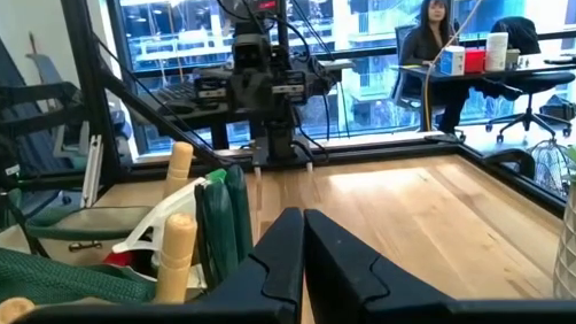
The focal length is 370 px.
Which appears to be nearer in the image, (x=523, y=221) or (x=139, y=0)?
(x=523, y=221)

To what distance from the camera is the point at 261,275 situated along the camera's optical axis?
2.57 inches

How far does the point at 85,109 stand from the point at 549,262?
0.80 meters

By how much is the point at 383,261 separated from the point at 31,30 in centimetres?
365.9

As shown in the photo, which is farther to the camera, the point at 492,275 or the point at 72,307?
the point at 492,275

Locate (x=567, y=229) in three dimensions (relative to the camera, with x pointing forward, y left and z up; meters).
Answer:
(0.345, -0.253, -0.061)

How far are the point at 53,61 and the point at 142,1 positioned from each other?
956 mm

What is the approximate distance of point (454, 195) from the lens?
0.61m

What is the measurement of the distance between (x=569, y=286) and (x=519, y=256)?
0.10m

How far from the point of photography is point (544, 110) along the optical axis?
10.776 feet

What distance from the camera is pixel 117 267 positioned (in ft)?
0.74

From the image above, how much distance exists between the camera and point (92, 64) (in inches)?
27.64

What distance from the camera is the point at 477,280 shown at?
414 mm

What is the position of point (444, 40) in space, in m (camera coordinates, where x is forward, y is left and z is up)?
(2.592, -1.081, 0.840)

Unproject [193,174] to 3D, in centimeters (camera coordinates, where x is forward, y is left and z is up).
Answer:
(77.9, 20.2, -2.5)

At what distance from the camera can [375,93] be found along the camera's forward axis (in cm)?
357.8

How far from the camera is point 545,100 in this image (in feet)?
10.72

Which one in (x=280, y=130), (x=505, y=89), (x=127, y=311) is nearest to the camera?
(x=127, y=311)

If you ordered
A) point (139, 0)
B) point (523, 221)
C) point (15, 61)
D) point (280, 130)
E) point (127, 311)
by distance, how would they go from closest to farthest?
point (127, 311) < point (523, 221) < point (280, 130) < point (15, 61) < point (139, 0)

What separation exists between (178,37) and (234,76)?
3.11 metres

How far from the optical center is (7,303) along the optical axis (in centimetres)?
15.6

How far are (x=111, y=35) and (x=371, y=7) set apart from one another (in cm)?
243.6

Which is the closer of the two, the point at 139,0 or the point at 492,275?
the point at 492,275
